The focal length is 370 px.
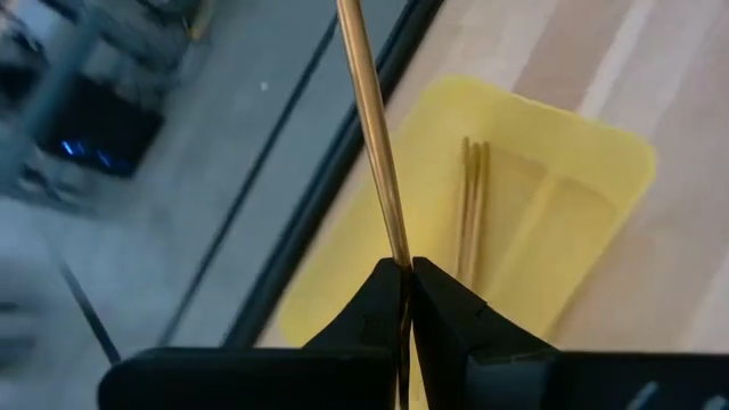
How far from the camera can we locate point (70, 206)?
2.360 metres

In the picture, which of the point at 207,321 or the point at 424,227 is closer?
the point at 424,227

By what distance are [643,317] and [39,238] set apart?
12.089 ft

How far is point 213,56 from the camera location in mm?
2318

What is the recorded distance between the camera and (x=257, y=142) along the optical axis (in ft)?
5.915

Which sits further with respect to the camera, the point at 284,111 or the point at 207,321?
the point at 284,111

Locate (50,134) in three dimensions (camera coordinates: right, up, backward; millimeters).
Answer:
(-1675, 392, -1926)

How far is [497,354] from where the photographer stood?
2.19 inches

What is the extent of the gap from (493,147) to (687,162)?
0.106 m

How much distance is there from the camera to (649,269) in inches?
7.65

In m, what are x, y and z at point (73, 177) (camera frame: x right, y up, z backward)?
(-1.973, 0.215, -2.444)

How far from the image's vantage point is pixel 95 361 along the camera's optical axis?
1899 millimetres

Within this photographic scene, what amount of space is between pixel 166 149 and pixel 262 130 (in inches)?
31.78

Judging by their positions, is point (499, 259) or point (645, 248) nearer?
point (645, 248)

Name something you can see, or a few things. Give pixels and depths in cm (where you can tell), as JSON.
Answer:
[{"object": "yellow plastic tray", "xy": [570, 183], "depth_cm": 22.5}, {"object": "wooden utensil", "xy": [370, 137]}]

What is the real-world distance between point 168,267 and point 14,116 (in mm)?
1432

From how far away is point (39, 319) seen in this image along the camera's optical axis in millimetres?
2356

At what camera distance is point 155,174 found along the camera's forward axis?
2.193 metres
